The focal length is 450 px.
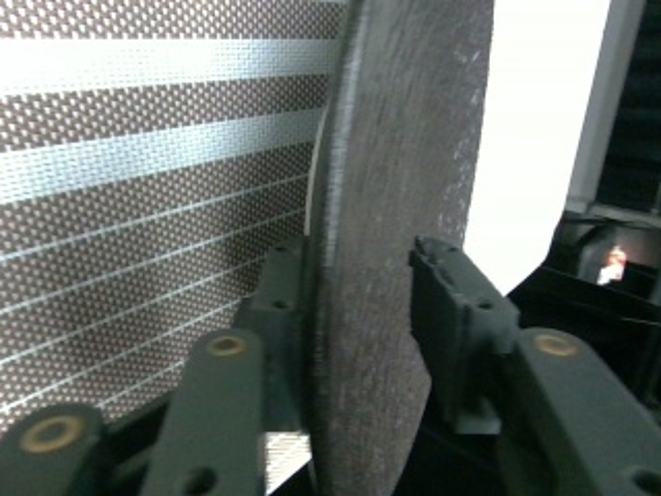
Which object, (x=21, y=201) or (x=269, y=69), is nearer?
(x=21, y=201)

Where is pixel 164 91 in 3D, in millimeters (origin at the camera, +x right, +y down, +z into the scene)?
(-44, -41, 117)

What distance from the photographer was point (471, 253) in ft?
0.960

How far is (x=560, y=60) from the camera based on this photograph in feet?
1.000

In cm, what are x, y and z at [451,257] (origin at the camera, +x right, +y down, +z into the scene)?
(2.7, 0.2, 10.0)

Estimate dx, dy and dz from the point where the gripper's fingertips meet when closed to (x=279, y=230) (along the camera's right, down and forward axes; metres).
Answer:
(-0.025, -0.013, 0.049)

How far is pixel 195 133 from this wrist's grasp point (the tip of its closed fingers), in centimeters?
6.2

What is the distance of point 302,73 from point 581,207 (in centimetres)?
163.0

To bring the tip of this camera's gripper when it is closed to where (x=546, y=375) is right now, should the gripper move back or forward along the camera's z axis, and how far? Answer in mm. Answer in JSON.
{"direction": "back", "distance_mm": 49}

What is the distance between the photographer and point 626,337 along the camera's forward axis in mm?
1035

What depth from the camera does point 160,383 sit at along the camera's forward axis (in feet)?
0.466

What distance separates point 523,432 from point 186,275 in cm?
10.4

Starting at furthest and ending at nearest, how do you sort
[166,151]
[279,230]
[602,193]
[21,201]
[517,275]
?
[602,193] → [517,275] → [279,230] → [166,151] → [21,201]

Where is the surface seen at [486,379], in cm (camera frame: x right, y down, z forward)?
(2.7, 2.2, 7.7)

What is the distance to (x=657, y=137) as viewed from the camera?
1.412 meters

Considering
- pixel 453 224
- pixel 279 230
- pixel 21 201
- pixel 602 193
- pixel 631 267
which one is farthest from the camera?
pixel 631 267

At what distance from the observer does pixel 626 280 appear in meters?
1.930

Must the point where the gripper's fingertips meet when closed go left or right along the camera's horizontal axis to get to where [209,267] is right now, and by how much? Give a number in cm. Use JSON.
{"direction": "left", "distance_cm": 4.6}

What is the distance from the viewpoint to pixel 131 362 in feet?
0.436

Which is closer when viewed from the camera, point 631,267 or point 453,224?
point 453,224

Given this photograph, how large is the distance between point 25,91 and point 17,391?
0.073 m

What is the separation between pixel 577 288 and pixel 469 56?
1.135 meters

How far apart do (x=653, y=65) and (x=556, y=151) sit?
1.390 m

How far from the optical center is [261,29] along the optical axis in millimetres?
133

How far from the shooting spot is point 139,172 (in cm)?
11.9

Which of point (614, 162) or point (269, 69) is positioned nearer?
point (269, 69)

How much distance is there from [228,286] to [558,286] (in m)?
1.213
